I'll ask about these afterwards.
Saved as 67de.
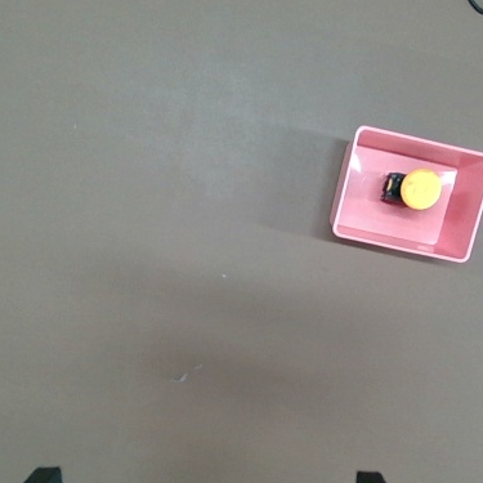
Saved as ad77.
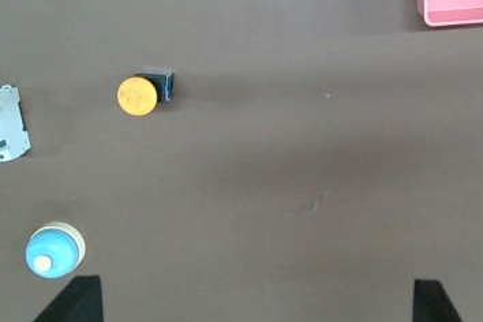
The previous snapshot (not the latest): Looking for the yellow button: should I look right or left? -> right
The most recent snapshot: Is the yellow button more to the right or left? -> left
